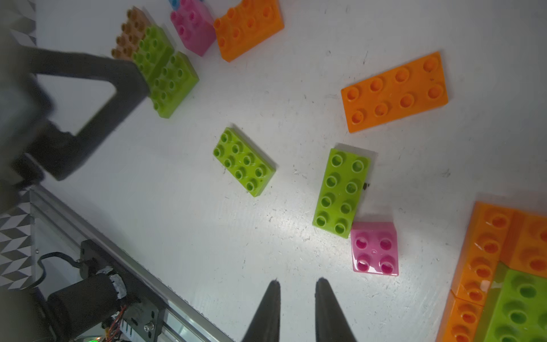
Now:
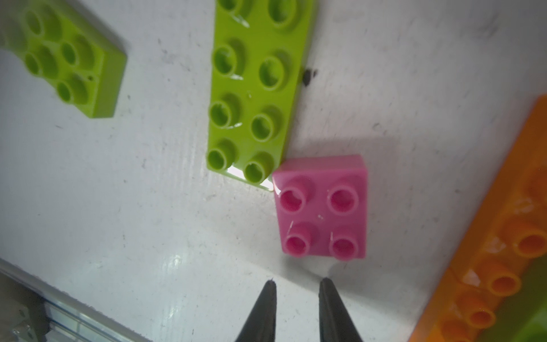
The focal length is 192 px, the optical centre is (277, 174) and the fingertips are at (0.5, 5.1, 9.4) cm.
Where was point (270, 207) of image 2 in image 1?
[342, 247]
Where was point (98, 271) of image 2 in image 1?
[217, 285]
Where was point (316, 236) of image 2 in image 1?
[371, 262]
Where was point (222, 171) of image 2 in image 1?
[322, 227]
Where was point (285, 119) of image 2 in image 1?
[356, 205]
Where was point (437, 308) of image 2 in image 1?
[447, 318]
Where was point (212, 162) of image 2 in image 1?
[318, 222]
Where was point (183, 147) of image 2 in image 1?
[295, 212]
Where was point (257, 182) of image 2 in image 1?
[340, 233]
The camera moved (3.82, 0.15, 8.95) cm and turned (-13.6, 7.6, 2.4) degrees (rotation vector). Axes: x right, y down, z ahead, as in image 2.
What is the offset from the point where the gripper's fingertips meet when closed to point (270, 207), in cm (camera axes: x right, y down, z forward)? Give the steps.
Match in image 1: (342, 247)
Lens distortion: small
With the camera's turn undone = (342, 247) rotated by (13.6, -7.6, -2.4) degrees = (314, 195)
Disparity in x = 314 − 270 = 44 px
Pixels from centre = 314 − 277 = 37 px
Depth = (focal length × move right − pixels from centre × move ahead) / disparity = (192 × 3.82 − 37 × 8.95) / 44 = (733.44 − 331.15) / 44 = 402.29 / 44 = 9.1 cm
Right of the camera = (x − centre x) × depth / focal length = (270 − 277) × 9.1 / 192 = -0.3 cm
Down from the camera = (y − centre y) × depth / focal length = (207 − 174) × 9.1 / 192 = 1.6 cm
From the fingertips = (right, down, depth) − fingertips = (-0.3, 1.6, 9.1) − (0.5, 5.1, 9.4) = (-0.8, -3.5, -0.3) cm
Between the fingers? no
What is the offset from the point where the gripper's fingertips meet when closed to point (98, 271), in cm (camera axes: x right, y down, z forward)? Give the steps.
Match in image 1: (217, 285)
Lens distortion: small
With the camera's turn undone = (217, 285) rotated by (13.6, -7.6, -2.4) degrees = (199, 237)
Disparity in x = 199 − 98 = 101 px
Pixels from centre = 199 − 277 = -78 px
Depth = (focal length × move right − pixels from centre × move ahead) / disparity = (192 × 3.82 − (-78) × 8.95) / 101 = (733.44 − (-698.1)) / 101 = 1431.54 / 101 = 14.2 cm
Right of the camera ≈ -13.3 cm
Down from the camera ≈ 6.7 cm
From the fingertips = (right, down, depth) − fingertips = (-13.3, 6.7, 14.2) − (0.5, 5.1, 9.4) = (-13.8, 1.6, 4.8) cm
Between the fingers? no
